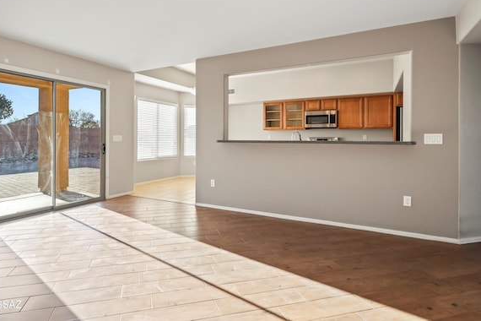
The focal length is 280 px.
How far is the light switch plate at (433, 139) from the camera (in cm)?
331.8
